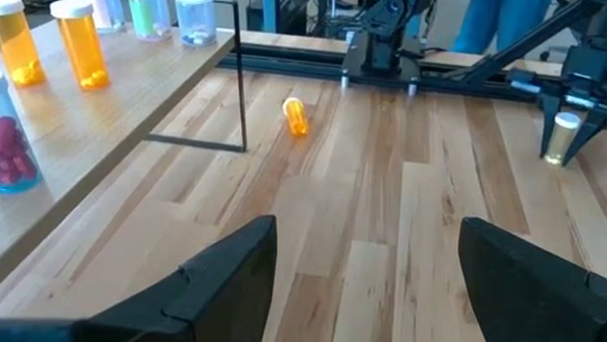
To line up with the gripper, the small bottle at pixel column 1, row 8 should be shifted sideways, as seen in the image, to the right.
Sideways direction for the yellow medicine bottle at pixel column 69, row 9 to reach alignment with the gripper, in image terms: right.
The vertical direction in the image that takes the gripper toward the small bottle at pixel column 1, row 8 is up.
